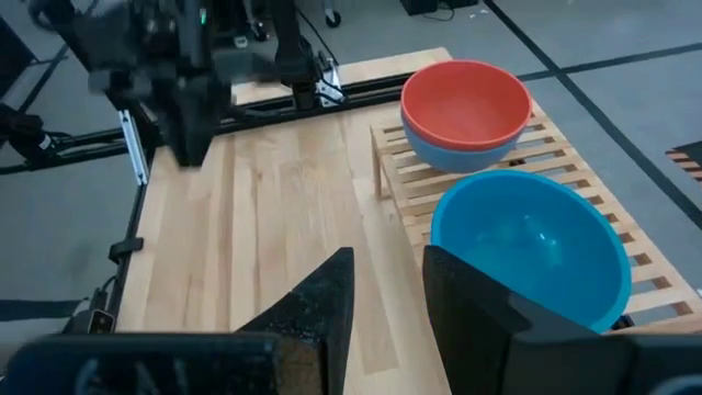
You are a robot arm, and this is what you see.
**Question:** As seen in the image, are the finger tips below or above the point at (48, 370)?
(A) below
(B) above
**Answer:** (B)

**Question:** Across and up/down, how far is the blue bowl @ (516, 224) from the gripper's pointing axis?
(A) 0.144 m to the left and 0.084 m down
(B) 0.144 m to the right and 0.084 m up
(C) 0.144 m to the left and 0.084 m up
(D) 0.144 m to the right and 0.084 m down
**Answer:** (D)

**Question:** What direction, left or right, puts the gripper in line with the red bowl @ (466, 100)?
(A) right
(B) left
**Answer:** (A)

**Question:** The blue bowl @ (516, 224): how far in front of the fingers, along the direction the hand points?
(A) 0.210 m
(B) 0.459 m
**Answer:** (A)

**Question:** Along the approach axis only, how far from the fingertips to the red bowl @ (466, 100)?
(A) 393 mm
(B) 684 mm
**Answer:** (A)

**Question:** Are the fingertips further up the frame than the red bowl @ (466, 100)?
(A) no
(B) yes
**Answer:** (A)

